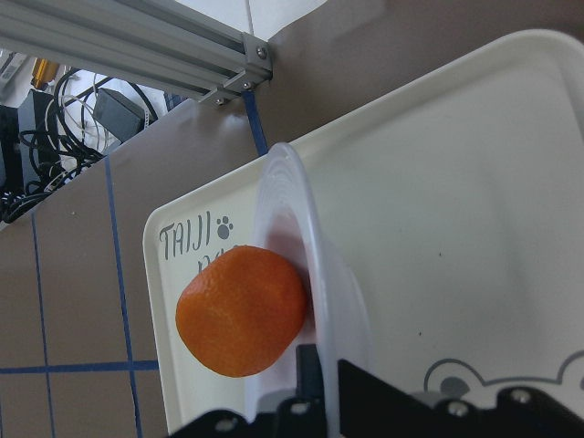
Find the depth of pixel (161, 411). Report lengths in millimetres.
418 millimetres

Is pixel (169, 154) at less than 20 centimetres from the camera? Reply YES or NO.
NO

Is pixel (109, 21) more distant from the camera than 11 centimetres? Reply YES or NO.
YES

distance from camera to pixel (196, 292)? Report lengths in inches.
7.7 inches

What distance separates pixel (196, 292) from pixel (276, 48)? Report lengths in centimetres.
20.5 centimetres

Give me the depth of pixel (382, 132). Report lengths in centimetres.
26.1 centimetres

